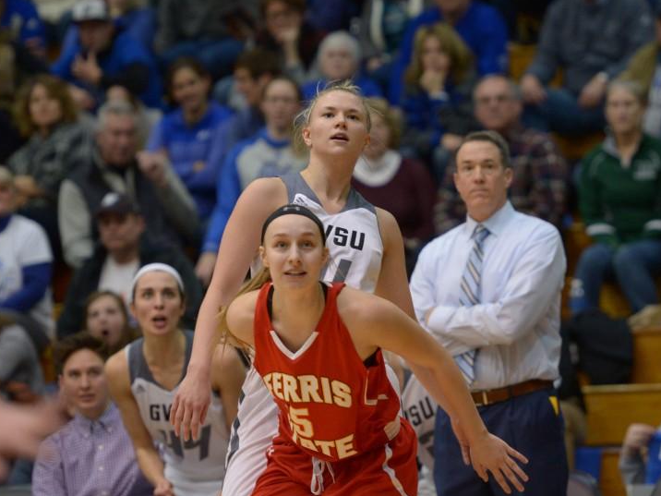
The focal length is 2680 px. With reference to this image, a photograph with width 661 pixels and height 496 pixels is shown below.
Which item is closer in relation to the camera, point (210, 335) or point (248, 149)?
point (210, 335)

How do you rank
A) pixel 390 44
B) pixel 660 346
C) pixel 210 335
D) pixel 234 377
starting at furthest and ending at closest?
1. pixel 390 44
2. pixel 660 346
3. pixel 234 377
4. pixel 210 335

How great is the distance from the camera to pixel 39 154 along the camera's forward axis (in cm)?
1897

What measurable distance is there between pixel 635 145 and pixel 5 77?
571 centimetres

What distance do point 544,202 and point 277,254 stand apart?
295 inches

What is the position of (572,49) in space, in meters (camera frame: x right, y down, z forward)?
(1.74, -1.43, 19.29)

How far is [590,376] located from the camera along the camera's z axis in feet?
51.0

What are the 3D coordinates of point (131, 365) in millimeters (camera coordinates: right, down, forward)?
(-892, 526, 12031)

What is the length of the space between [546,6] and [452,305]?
11.1 meters

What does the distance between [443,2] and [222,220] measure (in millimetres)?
2827

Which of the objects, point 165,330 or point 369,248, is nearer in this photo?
point 369,248

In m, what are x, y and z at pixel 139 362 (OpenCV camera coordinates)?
(-0.85, 0.51, 12.00)

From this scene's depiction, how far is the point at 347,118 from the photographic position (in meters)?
9.15

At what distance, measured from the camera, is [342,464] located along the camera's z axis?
8.60 m

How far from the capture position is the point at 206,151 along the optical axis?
1893 cm

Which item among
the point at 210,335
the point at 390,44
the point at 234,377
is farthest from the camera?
the point at 390,44

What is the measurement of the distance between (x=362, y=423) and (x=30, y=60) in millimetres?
12616

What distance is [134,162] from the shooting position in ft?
59.7

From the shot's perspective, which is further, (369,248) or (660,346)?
(660,346)

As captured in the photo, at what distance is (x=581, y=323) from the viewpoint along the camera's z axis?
1527 cm

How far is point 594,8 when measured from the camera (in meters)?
19.4

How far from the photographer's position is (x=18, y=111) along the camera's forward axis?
64.4ft

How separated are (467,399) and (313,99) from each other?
1595 millimetres
